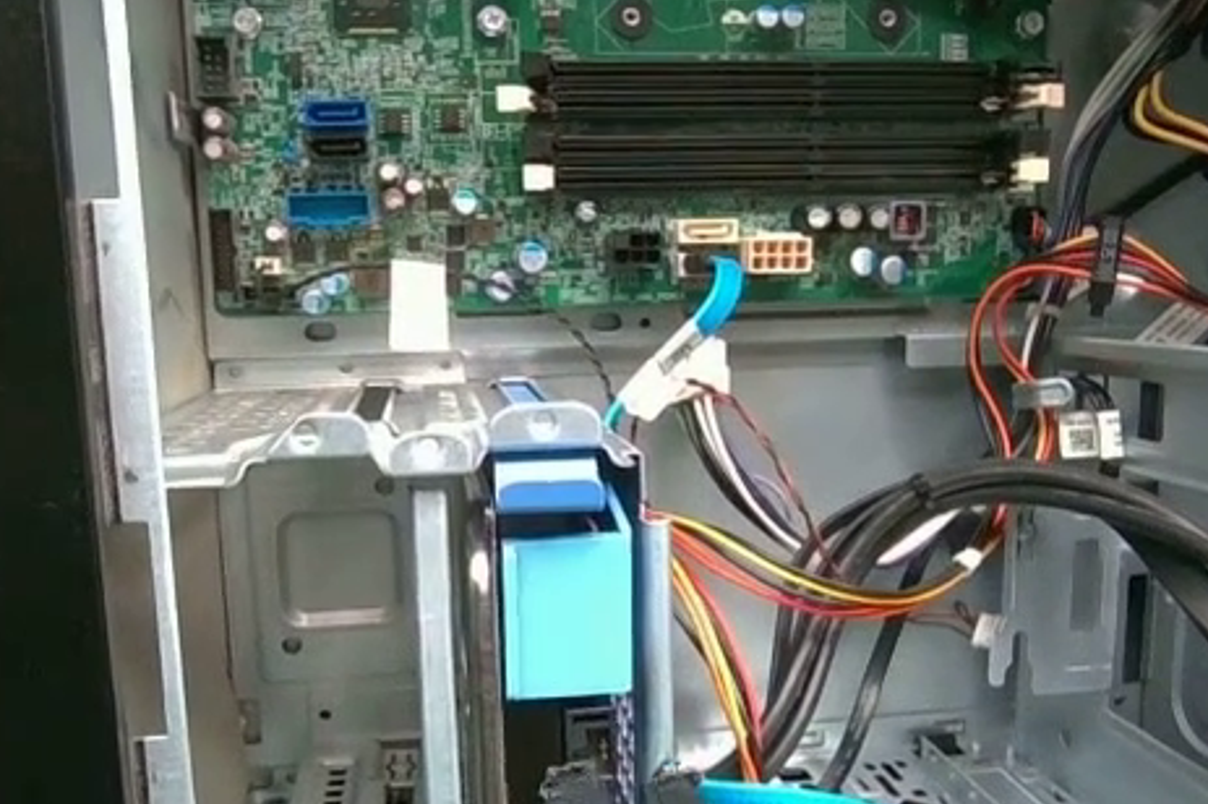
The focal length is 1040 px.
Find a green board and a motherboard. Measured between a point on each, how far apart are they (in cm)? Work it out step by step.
Green board: at (405, 48), depth ~ 28.4 cm
Motherboard: at (562, 50), depth ~ 28.9 cm
Offset in the image plane ~ 4.3 cm
Depth offset = 28.9 - 28.4 = 0.5 cm
Straight-line distance = sqrt(offset in the image plane**2 + depth offset**2) = sqrt(4.3**2 + 0.5**2) = 4.3 cm
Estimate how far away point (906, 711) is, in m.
0.348
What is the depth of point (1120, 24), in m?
0.316
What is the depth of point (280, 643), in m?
0.319
